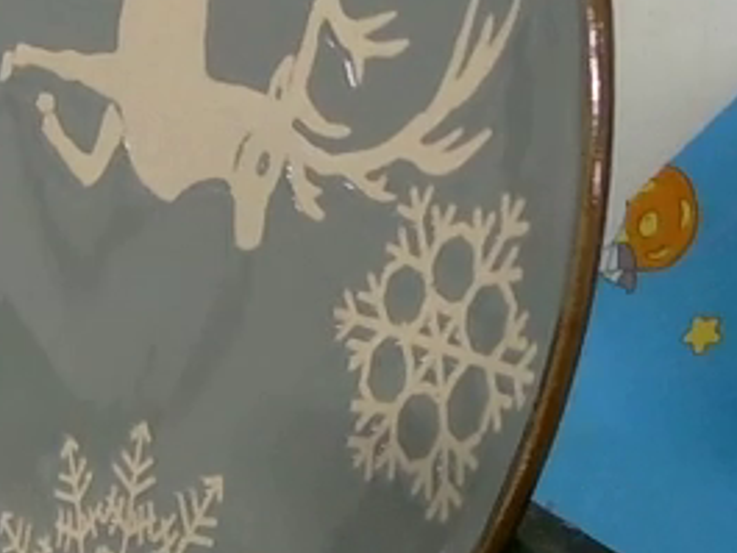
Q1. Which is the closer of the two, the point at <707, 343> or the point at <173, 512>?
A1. point at <173, 512>

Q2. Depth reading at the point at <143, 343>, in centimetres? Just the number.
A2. 18.5

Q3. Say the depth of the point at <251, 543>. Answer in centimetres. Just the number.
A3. 15.7

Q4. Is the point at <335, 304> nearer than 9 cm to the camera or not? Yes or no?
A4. no

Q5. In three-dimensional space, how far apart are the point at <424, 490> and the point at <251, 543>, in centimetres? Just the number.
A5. 3.7

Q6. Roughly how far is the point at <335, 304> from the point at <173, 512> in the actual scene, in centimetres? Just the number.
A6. 4.9

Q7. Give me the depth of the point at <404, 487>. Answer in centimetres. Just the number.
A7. 13.4

